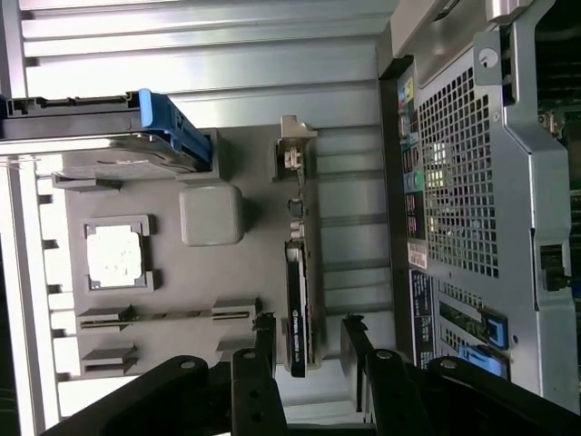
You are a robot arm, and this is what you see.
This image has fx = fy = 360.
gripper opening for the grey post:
2.9 centimetres
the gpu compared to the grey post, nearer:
the grey post
